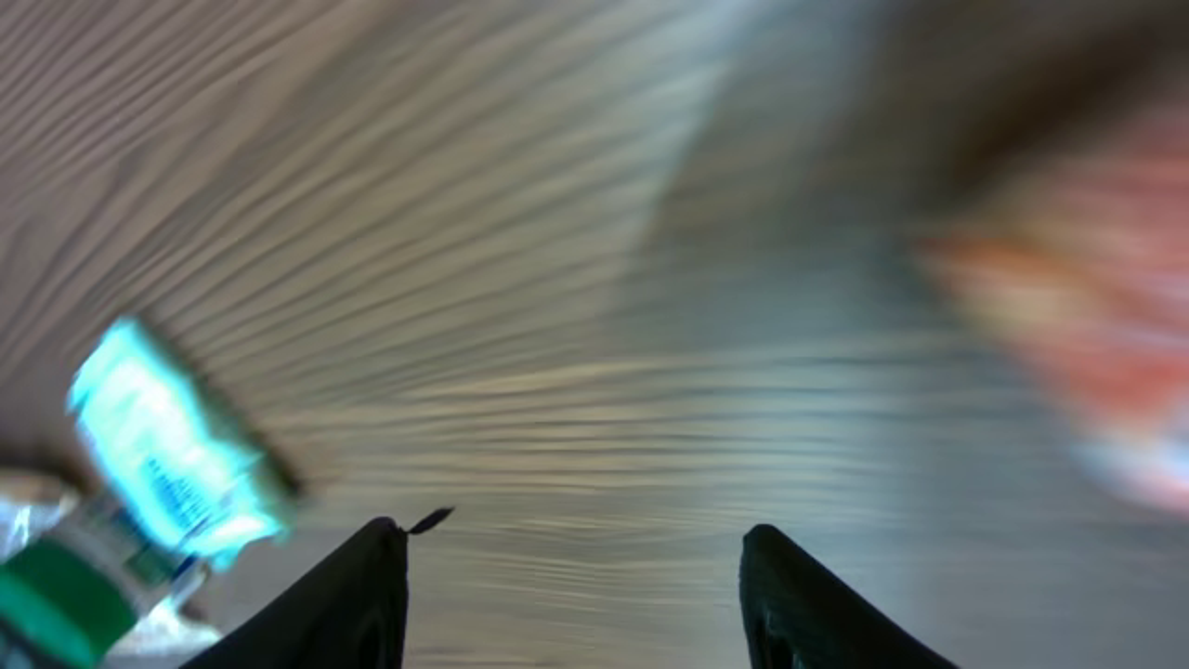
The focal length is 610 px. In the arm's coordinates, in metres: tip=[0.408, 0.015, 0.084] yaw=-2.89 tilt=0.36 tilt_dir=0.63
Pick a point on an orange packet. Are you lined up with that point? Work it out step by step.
Orange packet: at (1097, 354)
Spot straight below the gripper: (700, 295)
Error right in the picture ≈ 0.084 m
Error up in the picture ≈ 0.011 m (measured in the arm's xy plane; from this camera angle, the point appears below the landing spot)
Picture right, in the arm's axes = (cos(yaw), sin(yaw)) = (cos(-2.89), sin(-2.89)) = (-0.969, -0.249)
Picture up, in the arm's axes = (-sin(yaw), cos(yaw)) = (0.249, -0.969)
Move = error right × picture right + error up × picture up = 0.084 × (-0.969, -0.249) + 0.011 × (0.249, -0.969) = (-0.079, -0.032) m
Target = tip + move = (0.408, 0.015) + (-0.079, -0.032) = (0.329, -0.017) m
Distance to move = √((-0.079)² + (-0.032)²) = 0.085 m
Lined up (within 0.02 m)? 0.085 ≥ 0.02, so no
